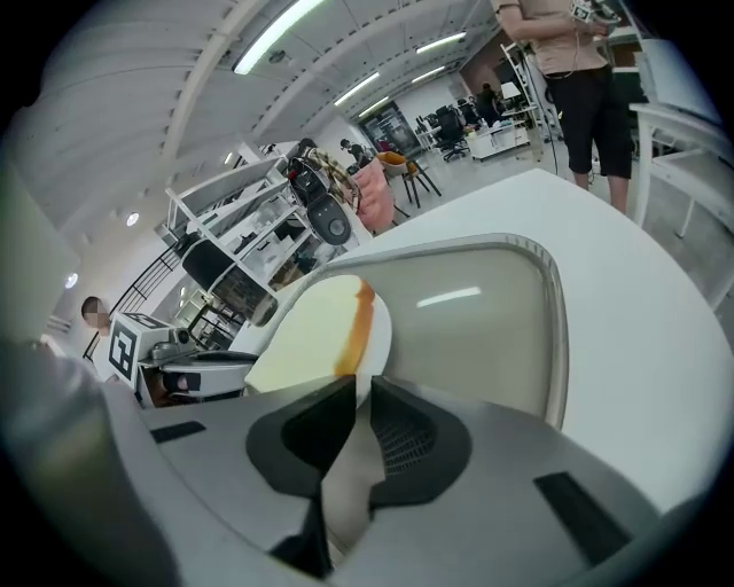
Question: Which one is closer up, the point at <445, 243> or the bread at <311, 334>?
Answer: the bread at <311, 334>

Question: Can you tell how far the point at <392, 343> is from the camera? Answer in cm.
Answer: about 13.3 cm

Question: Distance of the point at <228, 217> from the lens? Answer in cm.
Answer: about 152.7 cm

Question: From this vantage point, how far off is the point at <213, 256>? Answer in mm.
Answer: about 282 mm

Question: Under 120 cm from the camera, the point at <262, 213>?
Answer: no

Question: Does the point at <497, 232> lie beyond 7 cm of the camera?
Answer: yes

